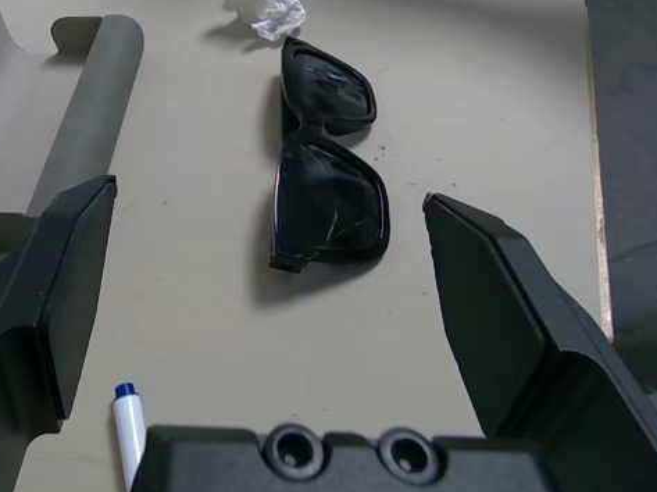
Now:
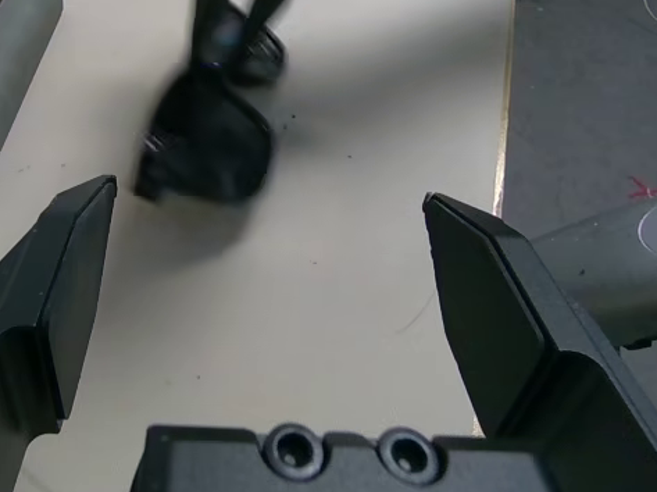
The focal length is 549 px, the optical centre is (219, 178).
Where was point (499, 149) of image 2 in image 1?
[594, 173]
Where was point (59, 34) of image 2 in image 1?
[142, 73]
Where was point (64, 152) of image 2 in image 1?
[164, 189]
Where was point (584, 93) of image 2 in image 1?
[632, 101]
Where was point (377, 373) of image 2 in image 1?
hidden
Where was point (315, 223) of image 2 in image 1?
[420, 253]
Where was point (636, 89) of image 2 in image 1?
out of view
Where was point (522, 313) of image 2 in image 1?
on the gripper
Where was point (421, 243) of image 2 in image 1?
hidden
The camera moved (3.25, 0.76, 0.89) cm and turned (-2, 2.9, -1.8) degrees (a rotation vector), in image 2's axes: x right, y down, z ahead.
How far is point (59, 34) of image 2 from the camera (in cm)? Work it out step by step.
Match in image 1: (142, 73)
Lens distortion: small
Corrected for the turn = (142, 73) rotated by (2, -2.9, 1.8) degrees = (116, 49)
Parallax in x = 116 - 59 = 57 px
Pixels from centre = 116 - 219 = -103 px
Depth = (focal length * move right - pixels from centre * move ahead) / parallax = (549 * 3.25 - (-103) * 0.89) / 57 = (1784.25 - (-91.67)) / 57 = 1875.92 / 57 = 32.9 cm
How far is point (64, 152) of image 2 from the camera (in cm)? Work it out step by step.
Match in image 1: (164, 189)
Lens distortion: small
Corrected for the turn = (164, 189) rotated by (2, -2.9, 1.8) degrees = (136, 168)
Parallax in x = 136 - 64 = 72 px
Pixels from centre = 136 - 219 = -83 px
Depth = (focal length * move right - pixels from centre * move ahead) / parallax = (549 * 3.25 - (-83) * 0.89) / 72 = (1784.25 - (-73.87)) / 72 = 1858.12 / 72 = 25.8 cm
